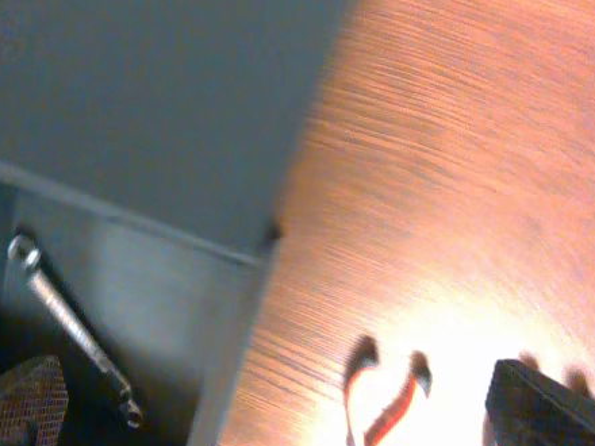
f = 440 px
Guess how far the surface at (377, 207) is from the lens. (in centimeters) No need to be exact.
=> 28 cm from the camera.
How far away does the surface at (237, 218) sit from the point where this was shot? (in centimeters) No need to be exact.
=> Somewhere near 21 cm.
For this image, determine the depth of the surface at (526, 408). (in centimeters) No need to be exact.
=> It's 8 cm away.
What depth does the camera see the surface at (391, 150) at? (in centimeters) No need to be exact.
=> Around 27 cm.
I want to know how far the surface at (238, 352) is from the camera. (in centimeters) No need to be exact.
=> Around 28 cm.
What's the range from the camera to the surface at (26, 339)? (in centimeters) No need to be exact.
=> Approximately 34 cm.
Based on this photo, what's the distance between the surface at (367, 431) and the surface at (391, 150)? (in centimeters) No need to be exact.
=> 19 cm or so.
